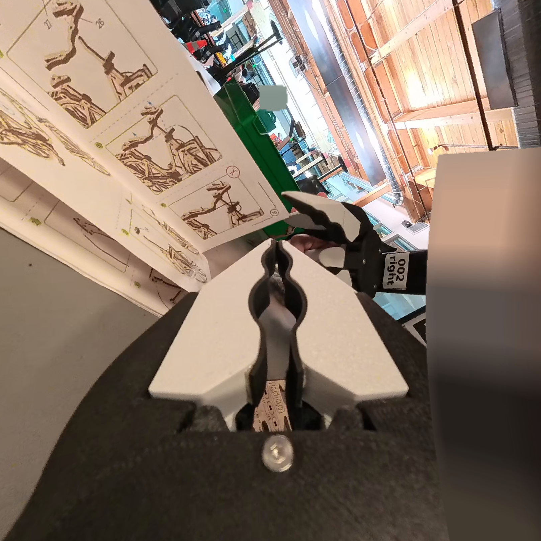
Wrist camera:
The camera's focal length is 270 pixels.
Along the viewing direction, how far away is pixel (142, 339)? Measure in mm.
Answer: 79 mm.
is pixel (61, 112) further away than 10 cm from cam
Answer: Yes.
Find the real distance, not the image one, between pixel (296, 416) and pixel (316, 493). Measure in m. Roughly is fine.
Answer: 0.21 m.
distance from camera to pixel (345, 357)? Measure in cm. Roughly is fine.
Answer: 7 cm.
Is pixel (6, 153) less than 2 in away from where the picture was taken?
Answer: No.
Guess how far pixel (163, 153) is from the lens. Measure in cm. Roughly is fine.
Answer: 17 cm.
